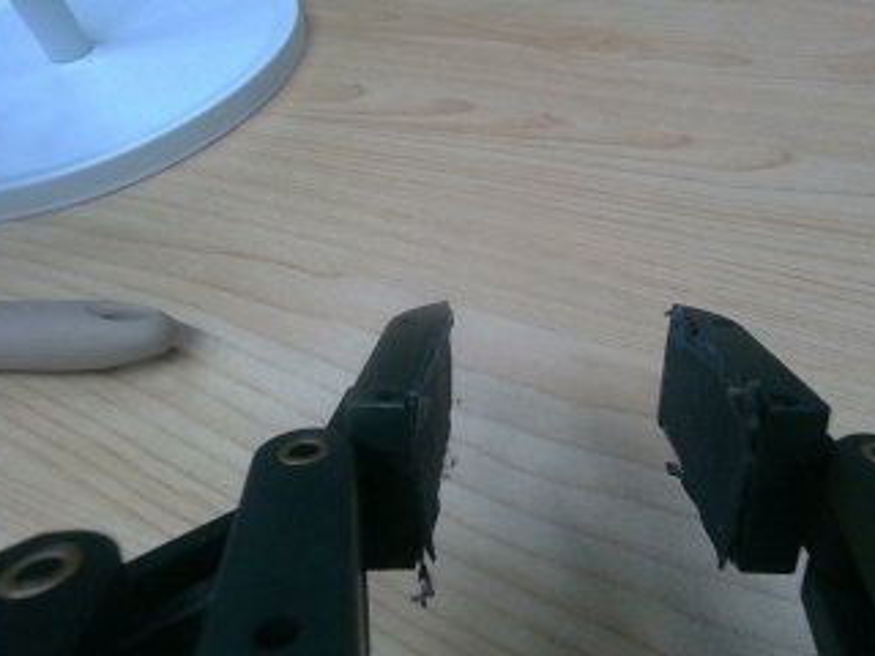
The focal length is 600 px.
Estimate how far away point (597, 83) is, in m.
0.232
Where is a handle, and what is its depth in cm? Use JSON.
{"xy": [15, 334], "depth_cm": 15.6}
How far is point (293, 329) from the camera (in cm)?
16.9
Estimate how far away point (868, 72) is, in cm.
22.0
